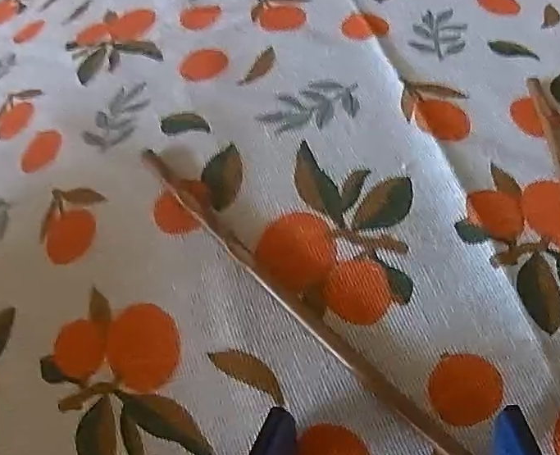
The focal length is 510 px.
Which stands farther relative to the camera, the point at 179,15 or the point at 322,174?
the point at 179,15

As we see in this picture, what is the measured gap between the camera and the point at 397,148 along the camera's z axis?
6.61 inches

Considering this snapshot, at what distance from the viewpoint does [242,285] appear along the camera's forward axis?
0.149 metres

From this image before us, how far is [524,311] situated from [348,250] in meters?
0.055

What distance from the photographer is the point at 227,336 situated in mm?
141

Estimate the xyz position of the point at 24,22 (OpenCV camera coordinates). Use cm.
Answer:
(-16.0, -12.5, 26.0)

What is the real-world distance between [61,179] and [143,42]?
79mm

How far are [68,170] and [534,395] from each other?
0.180m

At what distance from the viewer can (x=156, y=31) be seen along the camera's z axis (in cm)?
22.4

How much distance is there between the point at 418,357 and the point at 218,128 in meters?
0.108

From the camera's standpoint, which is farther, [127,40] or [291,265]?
[127,40]

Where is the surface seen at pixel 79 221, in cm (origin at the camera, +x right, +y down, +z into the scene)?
(-7.3, -0.4, 17.2)

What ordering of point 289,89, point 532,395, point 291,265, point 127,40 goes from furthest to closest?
point 127,40
point 289,89
point 291,265
point 532,395

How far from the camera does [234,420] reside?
12.9 centimetres

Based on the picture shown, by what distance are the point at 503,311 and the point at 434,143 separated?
0.210ft

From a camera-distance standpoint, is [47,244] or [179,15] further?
[179,15]

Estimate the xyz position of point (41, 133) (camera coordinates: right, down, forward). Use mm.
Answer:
(-106, -43, 201)

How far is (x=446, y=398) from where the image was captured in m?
0.123

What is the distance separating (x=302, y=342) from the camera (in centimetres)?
13.7

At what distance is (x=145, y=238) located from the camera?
0.163 metres

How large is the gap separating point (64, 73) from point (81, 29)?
35 millimetres

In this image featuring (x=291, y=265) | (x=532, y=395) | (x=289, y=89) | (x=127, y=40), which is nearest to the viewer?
(x=532, y=395)

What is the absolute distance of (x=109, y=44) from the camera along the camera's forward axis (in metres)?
0.226
